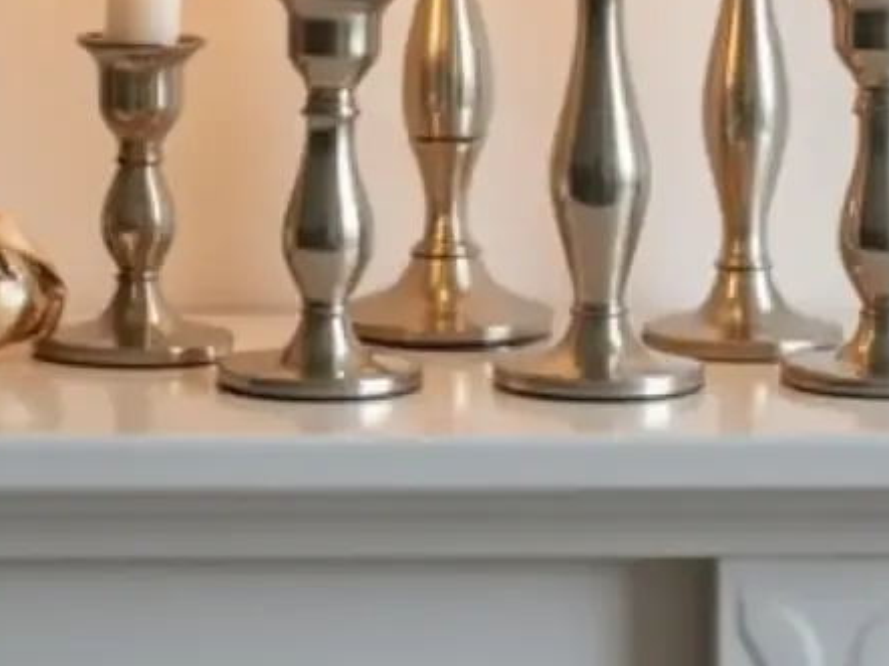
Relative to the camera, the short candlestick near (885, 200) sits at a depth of 5.7 feet.
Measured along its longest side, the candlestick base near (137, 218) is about 0.4 feet.
